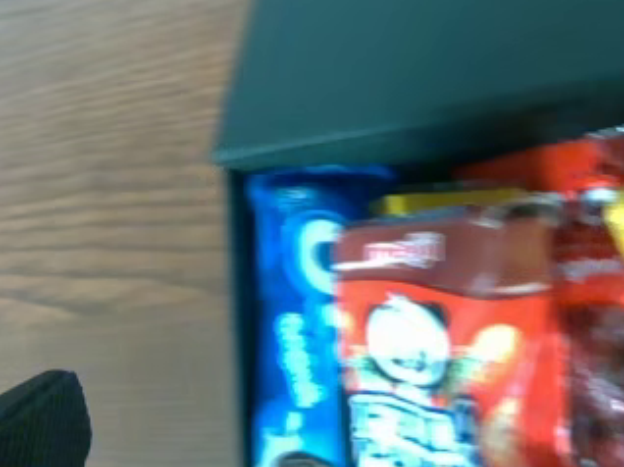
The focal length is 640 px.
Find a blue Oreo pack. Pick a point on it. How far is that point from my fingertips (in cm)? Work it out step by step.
Where the fingertips would meet: pixel (367, 408), depth ≈ 9.5 cm
Blue Oreo pack: pixel (305, 199), depth ≈ 23.9 cm
Ahead = object depth - fingertip depth = 23.9 - 9.5 = 14.4 cm
Right of the fingertips ≈ -2.5 cm
Down from the fingertips ≈ -2.8 cm
Total distance = √(ahead² + right² + down²) = √(14.4² + (-2.5)² + (-2.8)²) = 14.9 cm
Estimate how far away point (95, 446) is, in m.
0.337
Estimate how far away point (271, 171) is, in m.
0.243
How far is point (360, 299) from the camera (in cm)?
19.4
